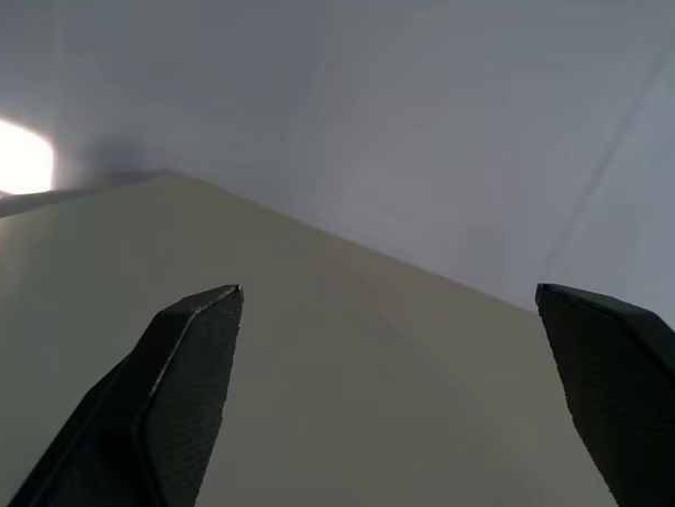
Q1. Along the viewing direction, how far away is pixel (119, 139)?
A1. 33 inches, roughly.

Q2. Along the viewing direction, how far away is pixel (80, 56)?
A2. 32 inches, roughly.

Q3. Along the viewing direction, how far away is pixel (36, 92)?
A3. 33 inches, roughly.

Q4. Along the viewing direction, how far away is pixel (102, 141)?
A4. 33 inches, roughly.

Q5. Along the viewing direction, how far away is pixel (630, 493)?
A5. 3 inches, roughly.

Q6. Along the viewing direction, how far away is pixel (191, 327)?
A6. 3 inches, roughly.

